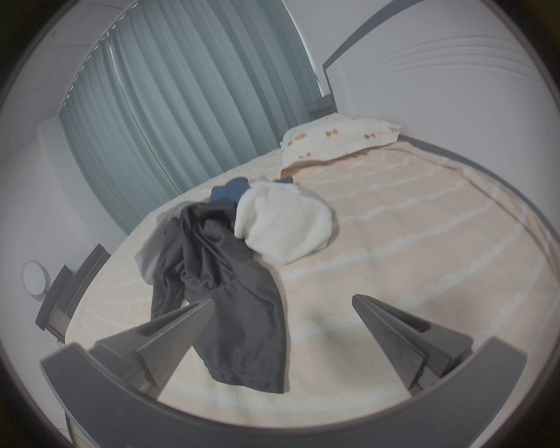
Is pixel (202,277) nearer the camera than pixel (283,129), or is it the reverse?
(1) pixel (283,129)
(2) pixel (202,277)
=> (2)
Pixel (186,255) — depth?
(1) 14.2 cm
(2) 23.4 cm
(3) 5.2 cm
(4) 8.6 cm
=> (2)
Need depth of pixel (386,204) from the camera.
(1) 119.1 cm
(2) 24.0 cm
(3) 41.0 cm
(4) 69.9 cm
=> (2)
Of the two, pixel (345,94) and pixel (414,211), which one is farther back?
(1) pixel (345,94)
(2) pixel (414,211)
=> (1)
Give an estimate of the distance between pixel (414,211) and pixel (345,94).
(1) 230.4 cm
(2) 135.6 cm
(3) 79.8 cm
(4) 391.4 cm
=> (3)
